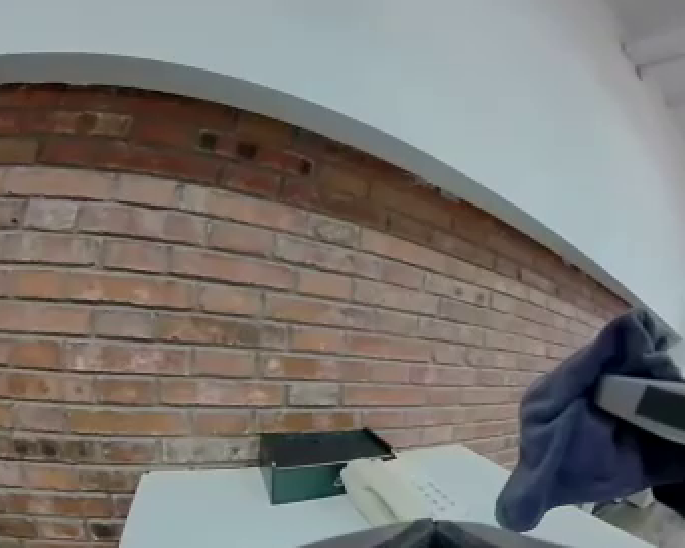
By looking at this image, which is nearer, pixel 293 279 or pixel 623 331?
pixel 623 331

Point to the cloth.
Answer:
[579,426]

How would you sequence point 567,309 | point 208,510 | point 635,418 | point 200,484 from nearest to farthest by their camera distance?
point 635,418, point 208,510, point 200,484, point 567,309

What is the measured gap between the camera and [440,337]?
0.758m

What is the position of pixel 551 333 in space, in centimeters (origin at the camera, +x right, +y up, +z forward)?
(76.2, -18.4, 93.8)

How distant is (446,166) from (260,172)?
0.373 meters

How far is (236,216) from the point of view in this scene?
0.623m

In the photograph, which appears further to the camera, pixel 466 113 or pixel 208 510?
pixel 466 113

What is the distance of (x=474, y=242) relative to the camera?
32.43 inches

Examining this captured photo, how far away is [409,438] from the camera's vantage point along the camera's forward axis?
0.697 meters

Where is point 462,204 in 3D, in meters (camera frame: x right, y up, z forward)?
(0.316, 0.204, 0.817)

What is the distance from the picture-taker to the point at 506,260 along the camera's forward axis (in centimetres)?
86.8

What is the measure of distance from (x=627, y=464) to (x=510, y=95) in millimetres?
910

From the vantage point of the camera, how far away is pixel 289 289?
643mm

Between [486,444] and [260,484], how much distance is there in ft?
2.320

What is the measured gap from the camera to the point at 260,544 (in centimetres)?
33.7

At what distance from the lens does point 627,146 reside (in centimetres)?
106.1

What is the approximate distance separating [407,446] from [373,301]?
0.395m

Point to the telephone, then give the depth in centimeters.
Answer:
(424, 490), 41.7 centimeters
